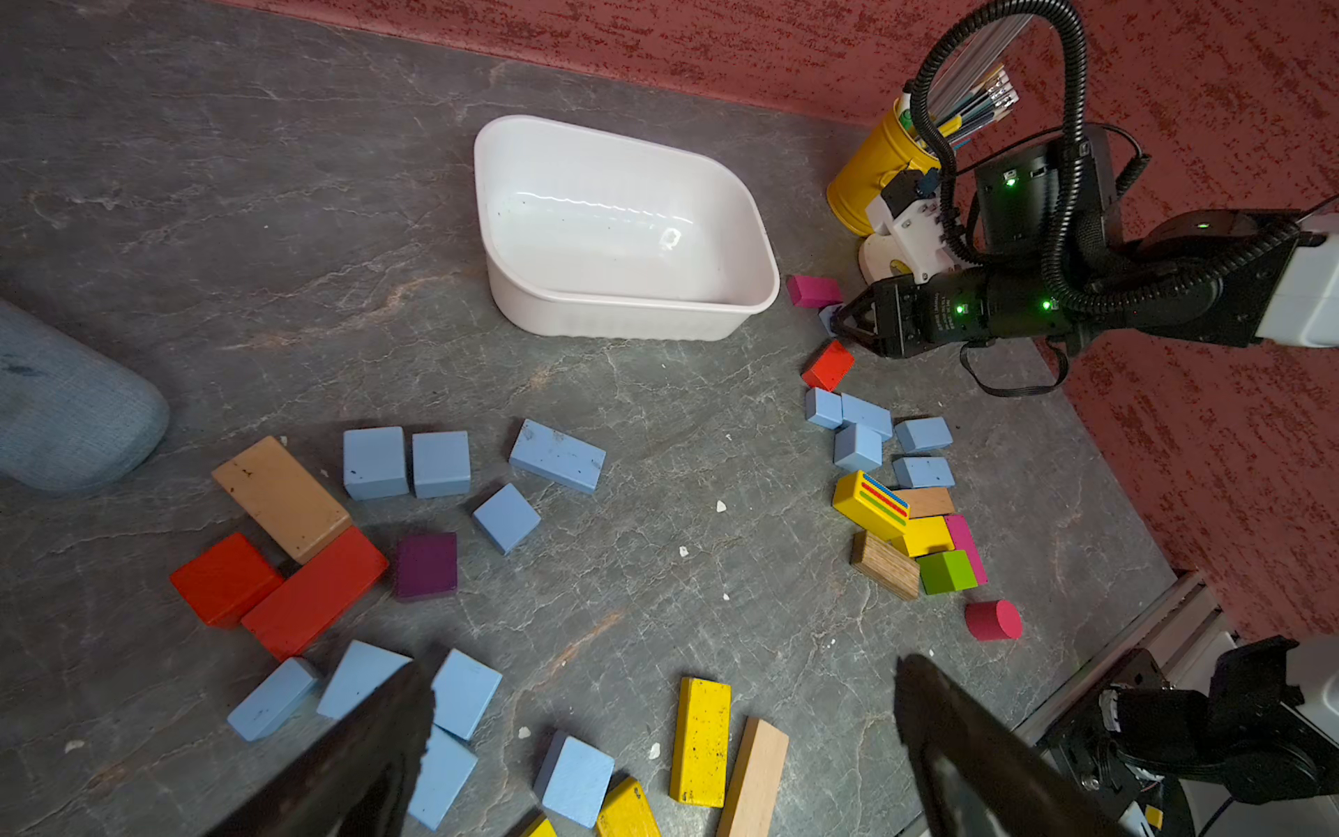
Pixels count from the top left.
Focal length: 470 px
The distance of the wood block at pixel <272, 486> from the blue cube at pixel <374, 448> is about 0.05 metres.
The range from the camera to the white tub is 0.44 metres.
Taking its longest dimension, the wood block at pixel <272, 486> measures about 0.06 metres.
The blue cube at pixel <374, 448> lies at roughly 0.27 metres from the camera.
